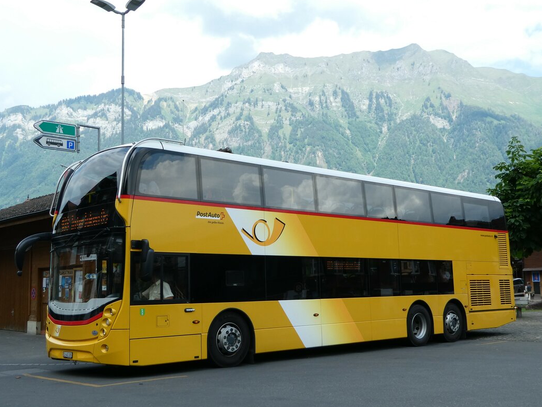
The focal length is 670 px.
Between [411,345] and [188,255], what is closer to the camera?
[188,255]

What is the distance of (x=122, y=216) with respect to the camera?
10.9m

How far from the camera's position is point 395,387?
29.9 feet

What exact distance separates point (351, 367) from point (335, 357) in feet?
8.24

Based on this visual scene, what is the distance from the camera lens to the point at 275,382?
9866 millimetres

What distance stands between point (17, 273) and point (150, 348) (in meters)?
2.87

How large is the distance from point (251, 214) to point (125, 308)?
3.21m

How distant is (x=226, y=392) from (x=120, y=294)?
2.85 m

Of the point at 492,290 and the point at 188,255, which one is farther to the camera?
the point at 492,290

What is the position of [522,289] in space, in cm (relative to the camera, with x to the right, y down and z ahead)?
(2165, 737, 5721)

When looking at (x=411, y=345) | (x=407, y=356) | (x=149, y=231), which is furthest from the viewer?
(x=411, y=345)

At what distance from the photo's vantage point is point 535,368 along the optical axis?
37.1 ft

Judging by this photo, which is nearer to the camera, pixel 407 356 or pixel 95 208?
pixel 95 208

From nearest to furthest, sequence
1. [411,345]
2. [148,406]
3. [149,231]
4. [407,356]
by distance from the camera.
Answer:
[148,406]
[149,231]
[407,356]
[411,345]

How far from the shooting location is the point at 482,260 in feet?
60.5

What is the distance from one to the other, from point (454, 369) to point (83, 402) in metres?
6.12

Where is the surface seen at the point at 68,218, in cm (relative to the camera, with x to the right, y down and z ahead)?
(-365, 27, 1201)

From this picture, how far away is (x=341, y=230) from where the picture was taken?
1454cm

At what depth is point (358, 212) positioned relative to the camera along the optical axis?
49.4 feet

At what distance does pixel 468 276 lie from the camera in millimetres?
17875

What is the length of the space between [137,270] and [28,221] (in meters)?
12.2

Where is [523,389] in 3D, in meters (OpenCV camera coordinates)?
(3.36, 2.48, 8.89)

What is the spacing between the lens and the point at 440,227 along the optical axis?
17.1 m
